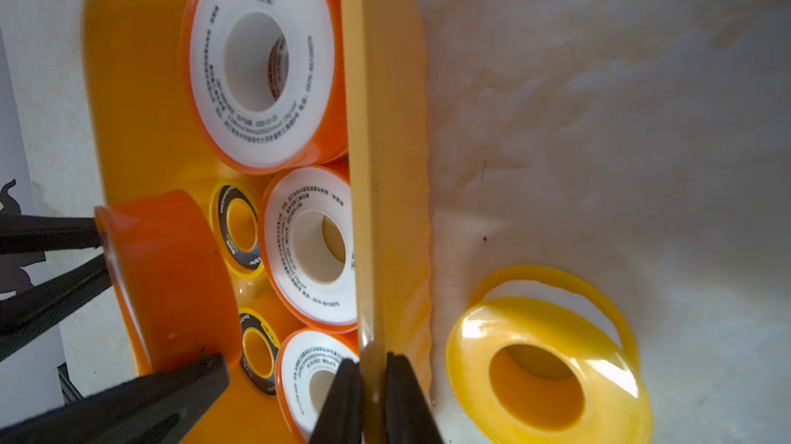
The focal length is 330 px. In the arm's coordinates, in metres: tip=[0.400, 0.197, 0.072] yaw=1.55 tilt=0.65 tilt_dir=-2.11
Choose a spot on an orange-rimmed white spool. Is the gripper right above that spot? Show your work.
Orange-rimmed white spool: pixel (170, 277)
Spot straight below the gripper: (417, 332)
Offset right in the picture ≈ -0.061 m
Offset up in the picture ≈ 0.023 m
Picture right, in the arm's axes = (cos(yaw), sin(yaw)) = (cos(1.55), sin(1.55)) = (0.021, 1.000)
Picture up, in the arm's axes = (-sin(yaw), cos(yaw)) = (-1.000, 0.021)
Move = offset right × picture right + offset up × picture up = -0.061 × (0.021, 1.000) + 0.023 × (-1.000, 0.021) = (-0.024, -0.061) m
Goal = tip + move = (0.400, 0.197) + (-0.024, -0.061) = (0.376, 0.136) m
Length of the move = √((-0.024)² + (-0.061)²) = 0.066 m
Lined up (within 0.02 m)? 0.066 ≥ 0.02, so no
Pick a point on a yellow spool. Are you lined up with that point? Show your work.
Yellow spool: pixel (549, 388)
Spot straight below the gripper: (417, 332)
Offset right in the picture ≈ 0.040 m
Offset up in the picture ≈ -0.020 m
Picture right, in the arm's axes = (cos(yaw), sin(yaw)) = (cos(1.55), sin(1.55)) = (0.021, 1.000)
Picture up, in the arm's axes = (-sin(yaw), cos(yaw)) = (-1.000, 0.021)
Move = offset right × picture right + offset up × picture up = 0.040 × (0.021, 1.000) + (-0.020) × (-1.000, 0.021) = (0.021, 0.040) m
Goal = tip + move = (0.400, 0.197) + (0.021, 0.040) = (0.421, 0.237) m
Length of the move = √(0.021² + 0.040²) = 0.045 m
Lined up (within 0.02 m)? 0.045 ≥ 0.02, so no
